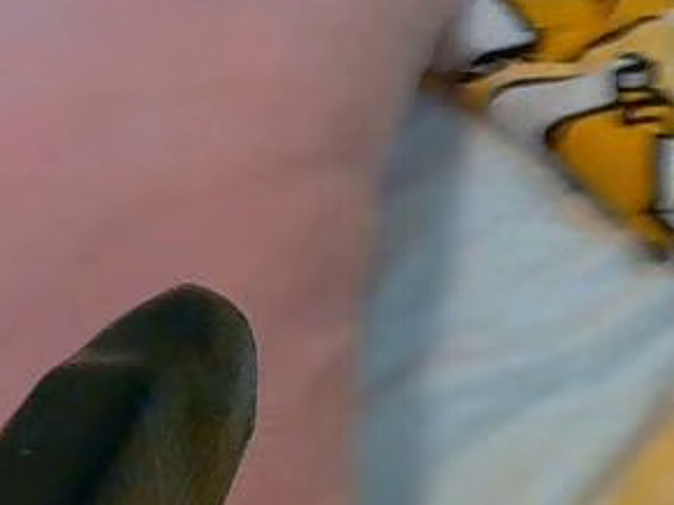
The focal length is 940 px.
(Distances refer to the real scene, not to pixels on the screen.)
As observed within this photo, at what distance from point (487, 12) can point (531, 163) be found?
0.318 ft

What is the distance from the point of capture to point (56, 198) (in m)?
0.213

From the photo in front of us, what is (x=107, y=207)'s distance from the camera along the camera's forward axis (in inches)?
8.41

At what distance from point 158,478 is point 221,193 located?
15.2 cm

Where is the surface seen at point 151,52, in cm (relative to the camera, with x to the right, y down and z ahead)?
(-4.7, -5.1, 25.3)

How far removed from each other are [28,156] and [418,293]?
159 millimetres

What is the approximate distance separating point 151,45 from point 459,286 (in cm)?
14.3

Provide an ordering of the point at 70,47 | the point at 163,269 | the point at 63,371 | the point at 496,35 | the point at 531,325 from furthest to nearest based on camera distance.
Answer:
the point at 496,35 > the point at 531,325 > the point at 70,47 > the point at 163,269 > the point at 63,371

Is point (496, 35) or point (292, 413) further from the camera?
point (496, 35)

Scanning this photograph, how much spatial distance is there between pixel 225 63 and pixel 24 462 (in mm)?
197

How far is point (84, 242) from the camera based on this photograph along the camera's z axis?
0.207m

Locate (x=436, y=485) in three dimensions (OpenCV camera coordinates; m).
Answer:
(0.029, 0.068, 0.276)

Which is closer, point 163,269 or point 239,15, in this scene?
point 163,269

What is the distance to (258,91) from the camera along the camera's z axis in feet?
0.835

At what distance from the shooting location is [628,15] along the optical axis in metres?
0.430

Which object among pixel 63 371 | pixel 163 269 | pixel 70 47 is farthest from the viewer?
pixel 70 47

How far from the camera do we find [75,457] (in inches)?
2.78

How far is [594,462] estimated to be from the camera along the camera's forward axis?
0.271 m

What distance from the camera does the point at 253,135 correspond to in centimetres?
24.3

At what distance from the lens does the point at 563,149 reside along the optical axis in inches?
14.94

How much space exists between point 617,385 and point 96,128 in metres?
0.172

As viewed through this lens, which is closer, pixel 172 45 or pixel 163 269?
pixel 163 269

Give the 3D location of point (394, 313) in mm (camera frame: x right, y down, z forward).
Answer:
(21, 22, 333)
